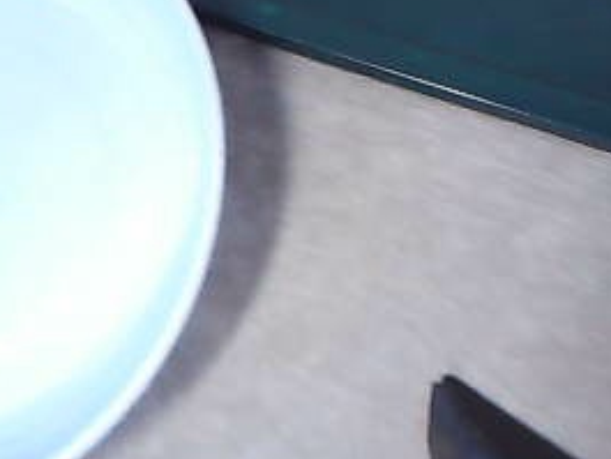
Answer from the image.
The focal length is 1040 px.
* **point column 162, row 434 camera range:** 29.4cm.
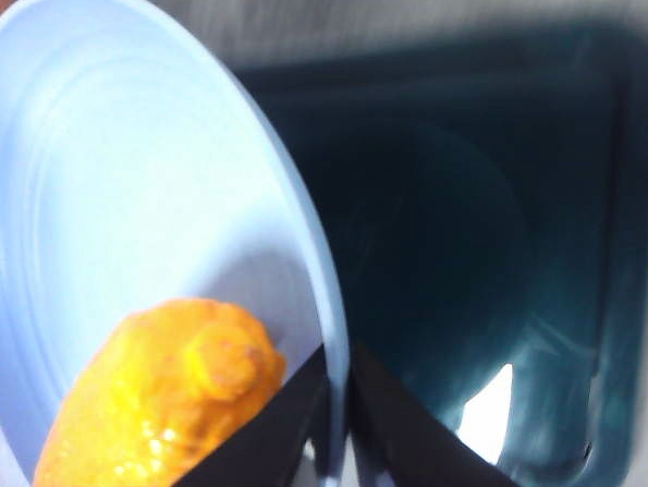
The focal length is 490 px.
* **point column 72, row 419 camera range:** 15.3cm.
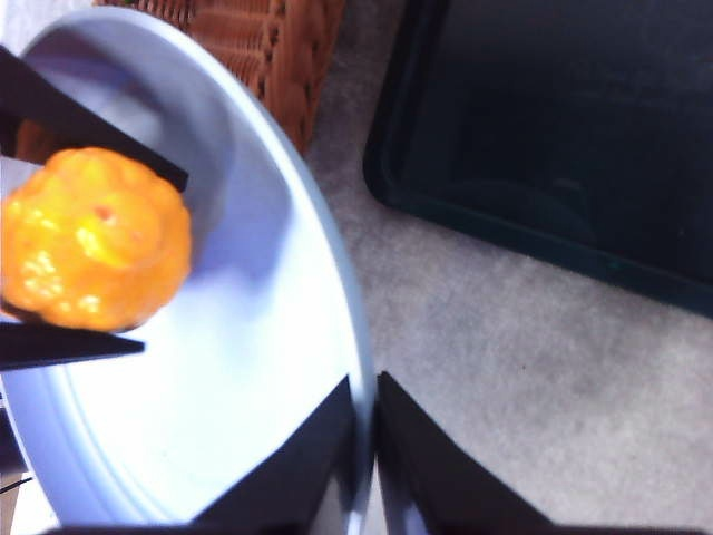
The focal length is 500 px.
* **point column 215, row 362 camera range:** 17.1cm.
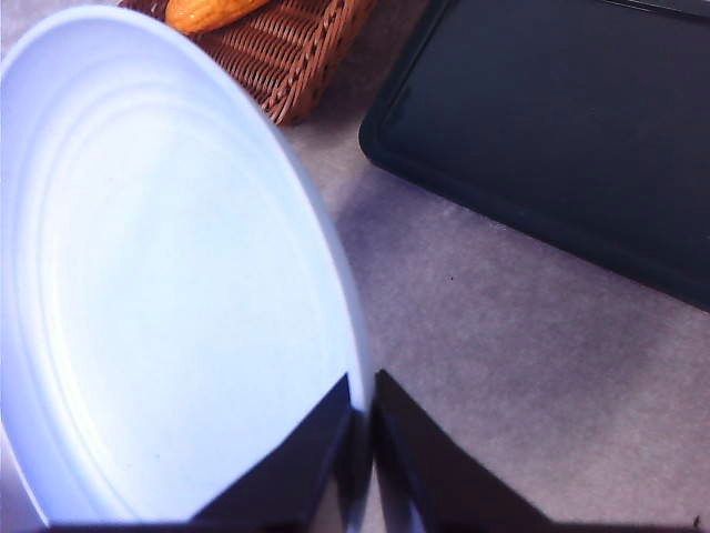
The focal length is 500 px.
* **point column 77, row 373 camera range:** 20.5cm.
